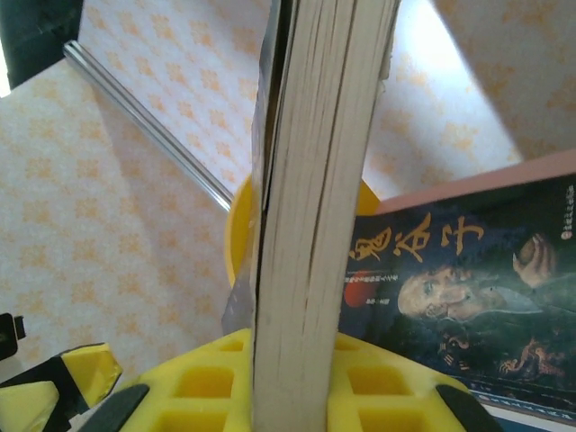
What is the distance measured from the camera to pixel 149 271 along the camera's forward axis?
0.86 metres

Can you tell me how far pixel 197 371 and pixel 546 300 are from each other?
18.4cm

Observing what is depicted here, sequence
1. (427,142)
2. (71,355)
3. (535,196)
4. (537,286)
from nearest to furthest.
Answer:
(537,286) < (535,196) < (71,355) < (427,142)

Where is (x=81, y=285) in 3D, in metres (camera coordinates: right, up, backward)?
(-0.465, -0.161, -0.772)

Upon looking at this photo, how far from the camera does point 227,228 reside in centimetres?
29.4

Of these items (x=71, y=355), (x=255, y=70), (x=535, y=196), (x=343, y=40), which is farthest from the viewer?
(x=255, y=70)

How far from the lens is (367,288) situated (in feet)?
0.94

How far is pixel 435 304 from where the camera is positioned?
22.7 centimetres

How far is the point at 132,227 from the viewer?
2.801 ft

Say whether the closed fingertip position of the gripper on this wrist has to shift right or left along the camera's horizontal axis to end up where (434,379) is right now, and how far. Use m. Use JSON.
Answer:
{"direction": "right", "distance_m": 0.026}

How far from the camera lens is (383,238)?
31.5 centimetres

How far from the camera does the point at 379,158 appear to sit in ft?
2.04

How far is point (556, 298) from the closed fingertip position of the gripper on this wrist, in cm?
15.5

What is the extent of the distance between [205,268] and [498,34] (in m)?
0.80

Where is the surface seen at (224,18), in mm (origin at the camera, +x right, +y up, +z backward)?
(-109, 317, -569)

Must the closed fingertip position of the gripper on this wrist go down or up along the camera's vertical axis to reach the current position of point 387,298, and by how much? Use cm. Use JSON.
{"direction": "down", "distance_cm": 2.9}

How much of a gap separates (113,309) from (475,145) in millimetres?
801

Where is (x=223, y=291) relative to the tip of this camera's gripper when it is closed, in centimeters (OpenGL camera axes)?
(-18.6, -17.8, -86.7)

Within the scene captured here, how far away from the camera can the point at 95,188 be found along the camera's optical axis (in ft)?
2.69

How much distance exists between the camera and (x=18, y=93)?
764 mm

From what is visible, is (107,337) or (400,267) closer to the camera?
(400,267)

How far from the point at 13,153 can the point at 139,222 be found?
0.954ft

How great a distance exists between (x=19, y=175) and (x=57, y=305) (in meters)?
0.29

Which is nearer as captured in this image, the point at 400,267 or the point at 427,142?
the point at 400,267

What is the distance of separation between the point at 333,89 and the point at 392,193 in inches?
25.19

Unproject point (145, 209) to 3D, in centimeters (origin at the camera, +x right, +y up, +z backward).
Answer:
(-36.6, 1.0, -87.7)

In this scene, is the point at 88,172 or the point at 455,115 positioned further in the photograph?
the point at 88,172
